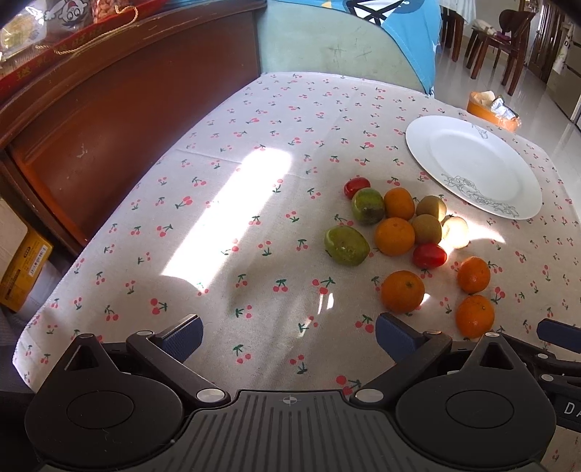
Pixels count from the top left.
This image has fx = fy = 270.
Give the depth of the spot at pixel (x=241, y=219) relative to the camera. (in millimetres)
~240 millimetres

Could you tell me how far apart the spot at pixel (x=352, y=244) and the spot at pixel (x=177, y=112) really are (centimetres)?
~28.7 centimetres

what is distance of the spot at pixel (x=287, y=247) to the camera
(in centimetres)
~22.3 centimetres

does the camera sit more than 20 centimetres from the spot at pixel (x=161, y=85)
yes

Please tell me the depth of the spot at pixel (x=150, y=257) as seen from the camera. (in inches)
~8.6 inches

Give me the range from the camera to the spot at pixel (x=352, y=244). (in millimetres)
~199 millimetres

